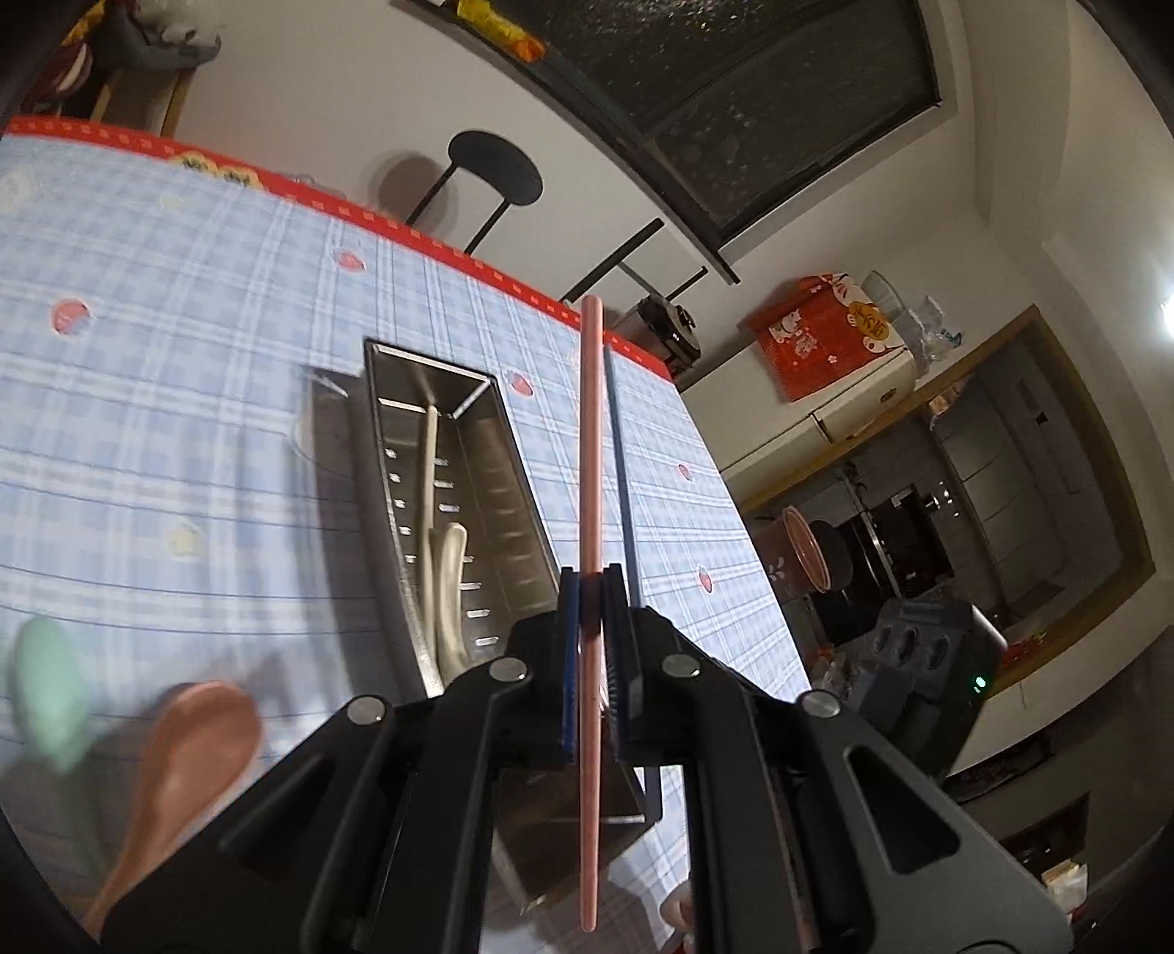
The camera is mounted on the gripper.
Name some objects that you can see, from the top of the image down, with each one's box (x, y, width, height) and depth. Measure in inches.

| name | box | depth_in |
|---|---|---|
| black stool | [406, 130, 137, 124] | 31.1 |
| red plastic bag | [746, 273, 157, 128] | 64.1 |
| metal cutlery tray | [349, 340, 311, 570] | 9.9 |
| white cabinet | [682, 344, 225, 126] | 73.7 |
| white cabinet | [721, 415, 110, 86] | 69.7 |
| pink bucket | [752, 507, 79, 95] | 40.2 |
| beige spoon | [434, 522, 39, 165] | 7.7 |

